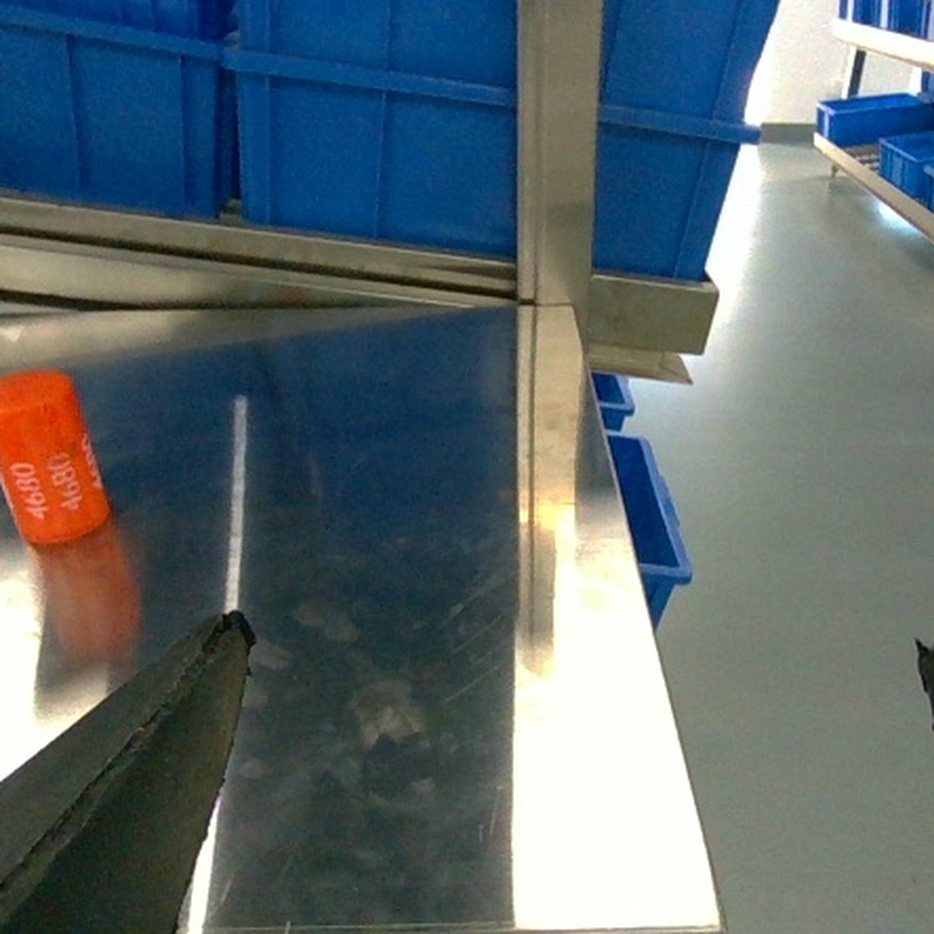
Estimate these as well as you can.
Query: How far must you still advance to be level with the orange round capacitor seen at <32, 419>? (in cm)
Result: about 28.9cm
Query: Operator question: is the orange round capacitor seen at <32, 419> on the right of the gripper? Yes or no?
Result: no
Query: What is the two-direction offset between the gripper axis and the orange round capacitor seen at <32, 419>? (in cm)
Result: 24.9cm to the left; 12.9cm down
